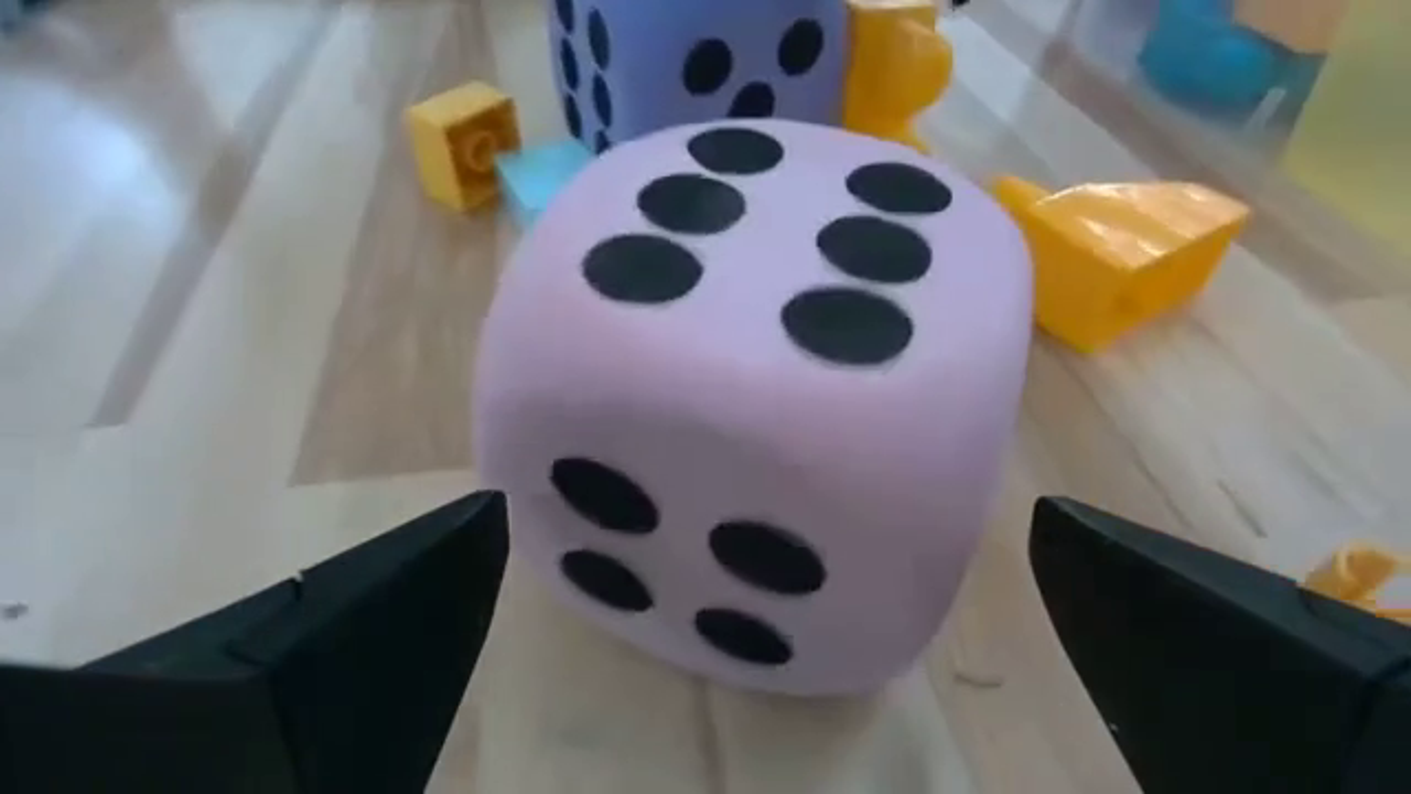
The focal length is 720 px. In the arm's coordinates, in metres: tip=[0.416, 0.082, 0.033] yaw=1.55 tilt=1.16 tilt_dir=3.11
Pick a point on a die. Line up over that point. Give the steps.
Die: pixel (757, 329)
Spot straight below the gripper: (773, 522)
Offset right in the picture ≈ -0.004 m
Offset up in the picture ≈ 0.006 m
Picture right, in the arm's axes = (cos(yaw), sin(yaw)) = (cos(1.55), sin(1.55)) = (0.021, 1.000)
Picture up, in the arm's axes = (-sin(yaw), cos(yaw)) = (-1.000, 0.021)
Move = offset right × picture right + offset up × picture up = -0.004 × (0.021, 1.000) + 0.006 × (-1.000, 0.021) = (-0.006, -0.004) m
Goal = tip + move = (0.416, 0.082) + (-0.006, -0.004) = (0.410, 0.078) m
Distance to move = √((-0.006)² + (-0.004)²) = 0.007 m
Lined up before the move (within 0.02 m)? 0.007 < 0.02, so yes
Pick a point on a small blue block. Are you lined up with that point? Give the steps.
Small blue block: pixel (536, 168)
Spot straight below the gripper: (773, 522)
Offset right in the picture ≈ -0.067 m
Offset up in the picture ≈ 0.164 m
Picture right, in the arm's axes = (cos(yaw), sin(yaw)) = (cos(1.55), sin(1.55)) = (0.021, 1.000)
Picture up, in the arm's axes = (-sin(yaw), cos(yaw)) = (-1.000, 0.021)
Move = offset right × picture right + offset up × picture up = -0.067 × (0.021, 1.000) + 0.164 × (-1.000, 0.021) = (-0.165, -0.064) m
Goal = tip + move = (0.416, 0.082) + (-0.165, -0.064) = (0.251, 0.018) m
Distance to move = √((-0.165)² + (-0.064)²) = 0.177 m
Lined up (within 0.02 m)? 0.177 ≥ 0.02, so no
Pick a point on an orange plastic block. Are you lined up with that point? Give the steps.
Orange plastic block: pixel (1129, 241)
Spot straight below the gripper: (773, 522)
Offset right in the picture ≈ 0.109 m
Offset up in the picture ≈ 0.109 m
Picture right, in the arm's axes = (cos(yaw), sin(yaw)) = (cos(1.55), sin(1.55)) = (0.021, 1.000)
Picture up, in the arm's axes = (-sin(yaw), cos(yaw)) = (-1.000, 0.021)
Move = offset right × picture right + offset up × picture up = 0.109 × (0.021, 1.000) + 0.109 × (-1.000, 0.021) = (-0.107, 0.111) m
Goal = tip + move = (0.416, 0.082) + (-0.107, 0.111) = (0.309, 0.193) m
Distance to move = √((-0.107)² + 0.111²) = 0.154 m
Lined up (within 0.02 m)? 0.154 ≥ 0.02, so no
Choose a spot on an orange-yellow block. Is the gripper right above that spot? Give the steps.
Orange-yellow block: pixel (898, 69)
Spot straight below the gripper: (773, 522)
Offset right in the picture ≈ 0.050 m
Offset up in the picture ≈ 0.172 m
Picture right, in the arm's axes = (cos(yaw), sin(yaw)) = (cos(1.55), sin(1.55)) = (0.021, 1.000)
Picture up, in the arm's axes = (-sin(yaw), cos(yaw)) = (-1.000, 0.021)
Move = offset right × picture right + offset up × picture up = 0.050 × (0.021, 1.000) + 0.172 × (-1.000, 0.021) = (-0.171, 0.054) m
Goal = tip + move = (0.416, 0.082) + (-0.171, 0.054) = (0.245, 0.136) m
Distance to move = √((-0.171)² + 0.054²) = 0.179 m
Lined up (within 0.02 m)? 0.179 ≥ 0.02, so no
